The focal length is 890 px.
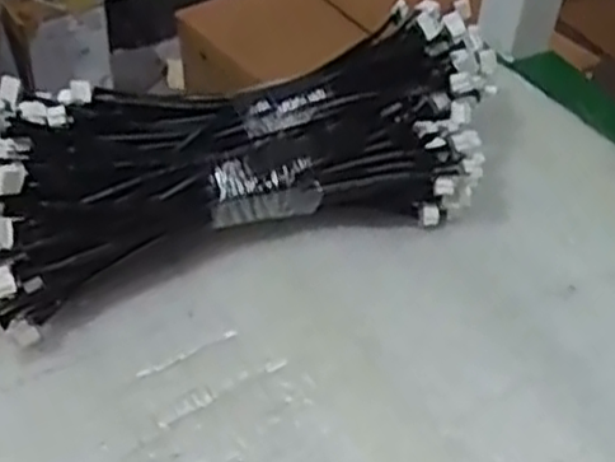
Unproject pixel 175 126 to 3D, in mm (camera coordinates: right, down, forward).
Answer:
(-70, -56, 481)

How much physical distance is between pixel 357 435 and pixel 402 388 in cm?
3.5

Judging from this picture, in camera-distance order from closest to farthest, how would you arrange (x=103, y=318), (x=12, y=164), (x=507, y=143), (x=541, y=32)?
(x=12, y=164) < (x=103, y=318) < (x=507, y=143) < (x=541, y=32)

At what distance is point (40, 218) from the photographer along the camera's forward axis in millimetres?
404

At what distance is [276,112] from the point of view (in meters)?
0.50

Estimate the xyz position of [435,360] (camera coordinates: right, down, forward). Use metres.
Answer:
(0.062, 0.063, 0.430)

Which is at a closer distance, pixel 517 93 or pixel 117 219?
pixel 117 219

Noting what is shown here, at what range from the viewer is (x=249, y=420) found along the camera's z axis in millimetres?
392

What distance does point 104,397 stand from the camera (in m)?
0.40

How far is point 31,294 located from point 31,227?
3.1cm

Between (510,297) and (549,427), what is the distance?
7.9 cm

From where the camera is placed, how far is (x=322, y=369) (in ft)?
1.38

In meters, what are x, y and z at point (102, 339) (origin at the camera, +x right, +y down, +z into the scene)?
(-0.097, 0.051, 0.420)

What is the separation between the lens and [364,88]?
1.671ft

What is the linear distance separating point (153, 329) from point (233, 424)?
65 millimetres

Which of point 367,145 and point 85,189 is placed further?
point 367,145

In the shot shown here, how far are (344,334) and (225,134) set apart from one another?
0.429 feet

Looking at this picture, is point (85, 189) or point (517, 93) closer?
point (85, 189)

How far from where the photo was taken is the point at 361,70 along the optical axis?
0.52m

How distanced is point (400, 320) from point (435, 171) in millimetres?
81

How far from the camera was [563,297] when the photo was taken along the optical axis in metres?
0.46

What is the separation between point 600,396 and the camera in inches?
16.43

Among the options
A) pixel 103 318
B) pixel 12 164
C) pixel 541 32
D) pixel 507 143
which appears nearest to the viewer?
pixel 12 164
